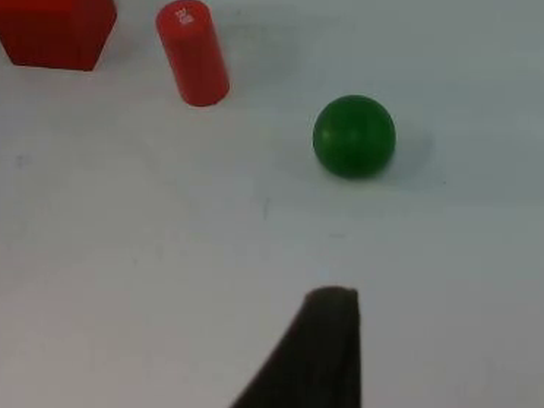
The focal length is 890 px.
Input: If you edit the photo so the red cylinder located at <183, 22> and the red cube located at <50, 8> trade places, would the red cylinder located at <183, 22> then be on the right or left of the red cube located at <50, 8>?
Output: left
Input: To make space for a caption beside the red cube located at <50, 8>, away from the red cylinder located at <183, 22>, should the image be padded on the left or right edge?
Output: left
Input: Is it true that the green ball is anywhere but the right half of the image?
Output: no
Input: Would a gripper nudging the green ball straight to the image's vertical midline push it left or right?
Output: left
